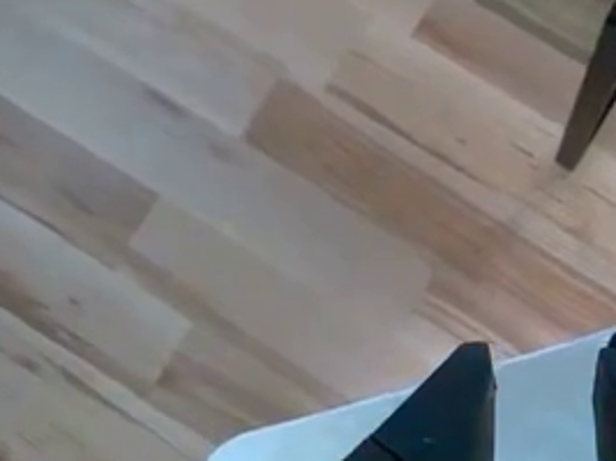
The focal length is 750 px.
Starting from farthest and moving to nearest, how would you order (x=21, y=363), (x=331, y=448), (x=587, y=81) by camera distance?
(x=21, y=363)
(x=331, y=448)
(x=587, y=81)

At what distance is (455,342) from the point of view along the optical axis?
1.175ft

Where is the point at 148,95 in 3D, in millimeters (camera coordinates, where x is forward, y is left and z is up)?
(409, 78, 69)

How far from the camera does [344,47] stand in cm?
39.0

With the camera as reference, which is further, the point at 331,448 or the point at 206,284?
the point at 206,284

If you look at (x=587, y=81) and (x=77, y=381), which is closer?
(x=587, y=81)

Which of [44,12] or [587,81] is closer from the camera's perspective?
[587,81]

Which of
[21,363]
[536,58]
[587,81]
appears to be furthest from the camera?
[21,363]

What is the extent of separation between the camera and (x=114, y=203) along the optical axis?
405 mm

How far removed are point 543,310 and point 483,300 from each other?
0.030m

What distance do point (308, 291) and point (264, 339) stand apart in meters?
0.032

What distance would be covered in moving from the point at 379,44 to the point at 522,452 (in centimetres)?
21.6

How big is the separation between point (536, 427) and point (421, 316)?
77 mm

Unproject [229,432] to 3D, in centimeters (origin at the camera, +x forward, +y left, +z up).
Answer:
(37.6, 3.6, -9.8)

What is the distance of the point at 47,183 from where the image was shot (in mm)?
414

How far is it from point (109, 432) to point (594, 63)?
11.46 inches

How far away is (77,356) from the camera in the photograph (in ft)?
1.306

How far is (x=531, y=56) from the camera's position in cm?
36.8

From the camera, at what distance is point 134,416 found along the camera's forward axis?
388 millimetres

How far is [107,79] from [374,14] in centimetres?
14.1

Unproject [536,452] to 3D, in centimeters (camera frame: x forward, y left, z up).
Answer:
(34.0, -10.8, -10.6)

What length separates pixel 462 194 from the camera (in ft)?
1.203

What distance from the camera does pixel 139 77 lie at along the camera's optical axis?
41.2cm
